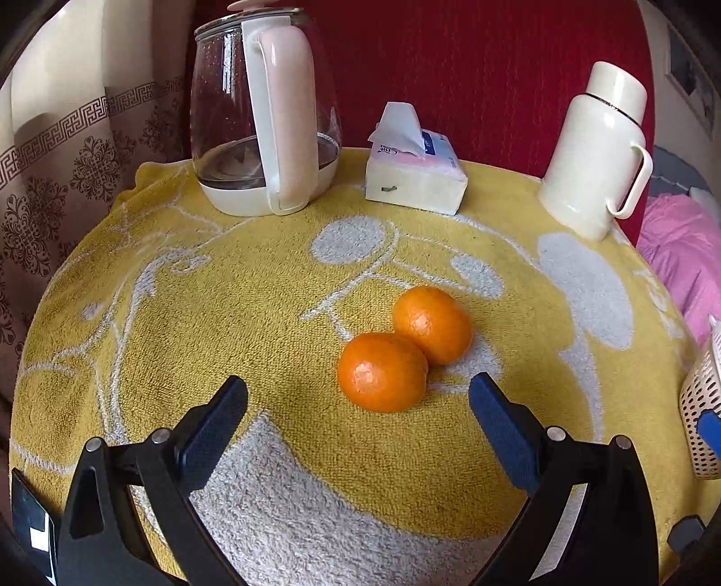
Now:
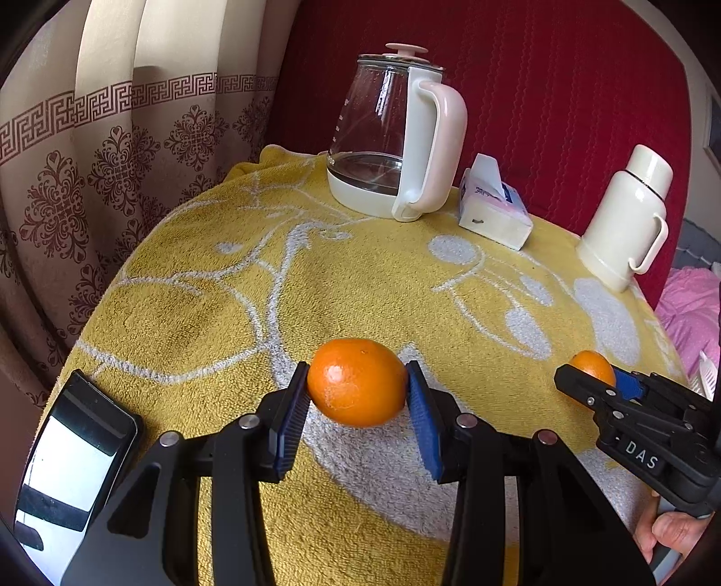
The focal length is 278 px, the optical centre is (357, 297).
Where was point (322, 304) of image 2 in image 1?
[161, 373]
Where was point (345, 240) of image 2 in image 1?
[199, 267]
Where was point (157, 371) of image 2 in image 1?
[56, 463]
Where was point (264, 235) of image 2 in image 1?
[119, 287]
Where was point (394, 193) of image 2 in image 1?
[264, 183]
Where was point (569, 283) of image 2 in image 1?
[530, 246]
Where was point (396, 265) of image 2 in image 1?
[256, 289]
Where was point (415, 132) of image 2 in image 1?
[258, 100]
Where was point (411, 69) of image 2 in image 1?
[244, 23]
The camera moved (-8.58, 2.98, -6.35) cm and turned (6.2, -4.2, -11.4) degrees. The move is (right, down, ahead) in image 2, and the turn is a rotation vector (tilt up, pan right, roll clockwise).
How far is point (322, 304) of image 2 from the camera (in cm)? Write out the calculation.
In image 1: (161, 373)
Lens distortion: too large to triangulate
Depth by eye ~ 19.2 cm
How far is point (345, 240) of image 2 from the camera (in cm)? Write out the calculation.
In image 1: (199, 267)
Lens distortion: too large to triangulate
Depth by eye ~ 25.2 cm
